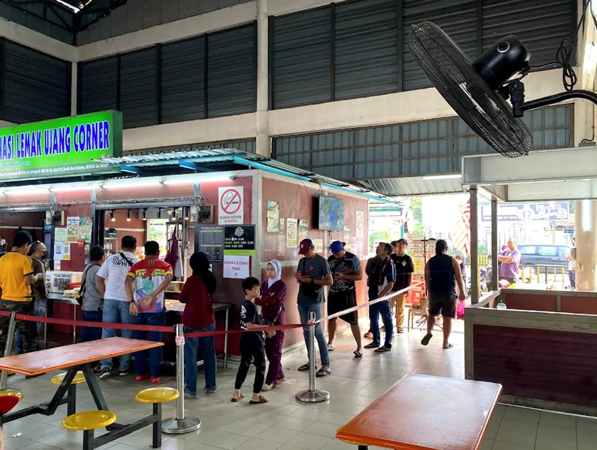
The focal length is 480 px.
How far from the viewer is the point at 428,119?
10.1 meters

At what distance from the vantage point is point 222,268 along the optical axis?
6.65m

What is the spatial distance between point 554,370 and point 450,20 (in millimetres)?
7794

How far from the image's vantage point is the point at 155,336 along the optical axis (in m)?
5.87

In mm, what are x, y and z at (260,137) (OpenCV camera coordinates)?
(-940, -2136, 11775)

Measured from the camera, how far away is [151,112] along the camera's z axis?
13.3m

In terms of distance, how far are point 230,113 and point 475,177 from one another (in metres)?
8.27

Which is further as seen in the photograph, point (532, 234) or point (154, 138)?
point (532, 234)

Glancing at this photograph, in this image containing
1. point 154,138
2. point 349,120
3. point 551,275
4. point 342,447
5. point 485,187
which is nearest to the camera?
point 342,447

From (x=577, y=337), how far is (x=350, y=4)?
29.1 feet

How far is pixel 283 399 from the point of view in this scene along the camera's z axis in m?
5.15

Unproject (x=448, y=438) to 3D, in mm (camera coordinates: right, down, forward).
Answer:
(735, 1050, 2351)

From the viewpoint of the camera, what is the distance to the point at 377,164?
10.8 metres

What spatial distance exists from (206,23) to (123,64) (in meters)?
2.98

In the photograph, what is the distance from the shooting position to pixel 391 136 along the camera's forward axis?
10.6 metres

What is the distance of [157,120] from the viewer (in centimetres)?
1316

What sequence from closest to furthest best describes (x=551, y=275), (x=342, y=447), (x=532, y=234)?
(x=342, y=447), (x=551, y=275), (x=532, y=234)

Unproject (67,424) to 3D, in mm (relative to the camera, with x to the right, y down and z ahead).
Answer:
(-1537, 1329, 3190)

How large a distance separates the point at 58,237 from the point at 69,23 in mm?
9338

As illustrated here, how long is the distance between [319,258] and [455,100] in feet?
13.3

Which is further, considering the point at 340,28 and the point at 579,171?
the point at 340,28

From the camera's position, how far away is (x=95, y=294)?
20.6 ft

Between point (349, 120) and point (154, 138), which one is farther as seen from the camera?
point (154, 138)
